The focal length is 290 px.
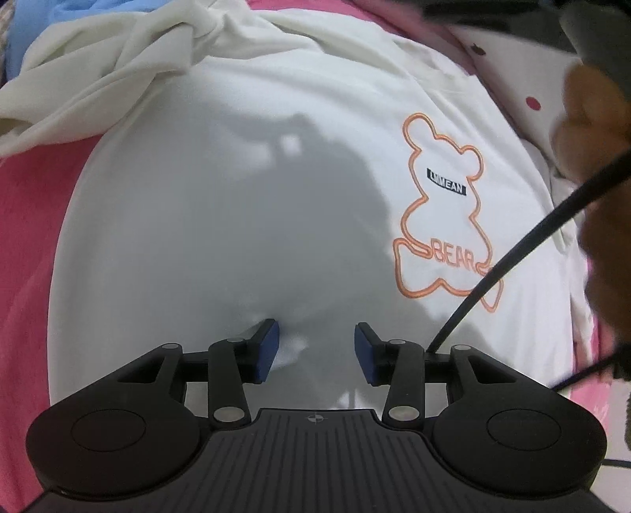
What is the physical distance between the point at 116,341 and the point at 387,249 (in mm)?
176

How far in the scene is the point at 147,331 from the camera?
129mm

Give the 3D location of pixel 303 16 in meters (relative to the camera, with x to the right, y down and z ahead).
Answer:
(-0.015, -0.235, 0.206)

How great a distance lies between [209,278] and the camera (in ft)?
0.482

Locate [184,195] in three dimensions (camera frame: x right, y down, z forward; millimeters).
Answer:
(-74, -38, 148)

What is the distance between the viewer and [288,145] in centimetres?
18.0

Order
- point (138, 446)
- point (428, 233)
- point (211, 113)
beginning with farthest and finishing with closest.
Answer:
point (428, 233) → point (211, 113) → point (138, 446)

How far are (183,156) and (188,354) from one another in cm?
11.4

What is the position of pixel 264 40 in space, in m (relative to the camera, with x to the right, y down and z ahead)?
(-0.044, -0.178, 0.183)

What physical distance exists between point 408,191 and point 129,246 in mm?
198

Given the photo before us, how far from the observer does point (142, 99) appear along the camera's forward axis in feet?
0.464

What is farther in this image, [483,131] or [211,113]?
[483,131]

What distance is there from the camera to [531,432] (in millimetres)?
48

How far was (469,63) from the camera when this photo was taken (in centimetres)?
27.8

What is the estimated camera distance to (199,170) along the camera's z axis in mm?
153

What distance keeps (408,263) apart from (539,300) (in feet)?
0.723

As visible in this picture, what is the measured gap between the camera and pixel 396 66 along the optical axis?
23.0cm

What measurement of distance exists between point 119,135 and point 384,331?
0.209 metres

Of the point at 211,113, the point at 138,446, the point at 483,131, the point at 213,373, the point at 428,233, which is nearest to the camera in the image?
the point at 138,446

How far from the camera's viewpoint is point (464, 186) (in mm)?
257
